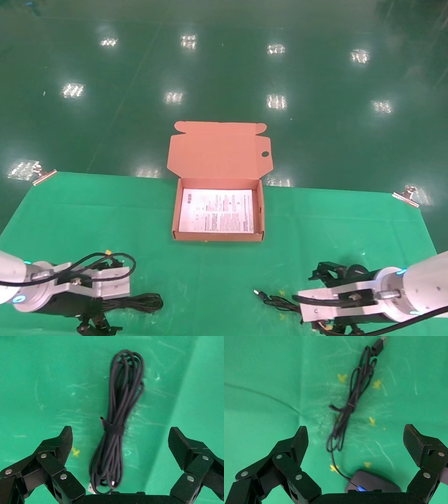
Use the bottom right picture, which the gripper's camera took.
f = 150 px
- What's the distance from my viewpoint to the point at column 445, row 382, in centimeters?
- Roughly 25.7 cm
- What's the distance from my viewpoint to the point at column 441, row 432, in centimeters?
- Roughly 28.0 cm
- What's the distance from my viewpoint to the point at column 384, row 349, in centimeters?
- Roughly 22.8 cm
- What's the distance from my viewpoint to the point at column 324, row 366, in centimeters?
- Roughly 22.7 cm
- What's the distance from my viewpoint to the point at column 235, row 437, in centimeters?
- Roughly 23.5 cm
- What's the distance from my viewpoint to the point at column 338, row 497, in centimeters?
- Roughly 6.7 cm
